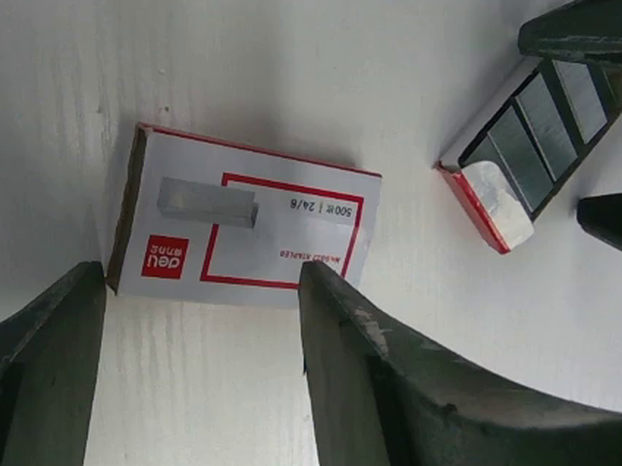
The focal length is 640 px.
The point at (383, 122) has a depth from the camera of 18.4 cm.
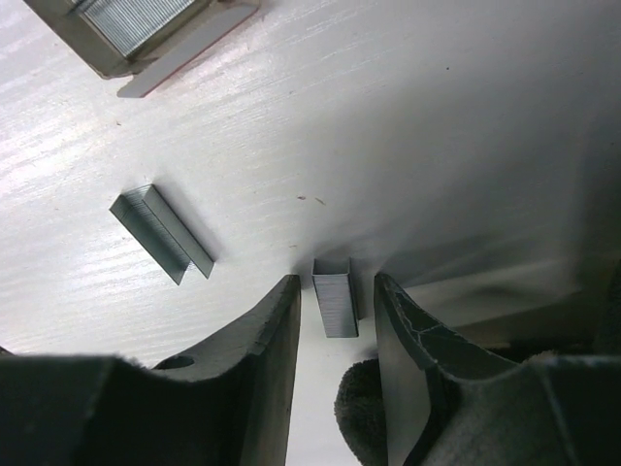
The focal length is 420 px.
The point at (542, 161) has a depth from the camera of 11.0 cm.
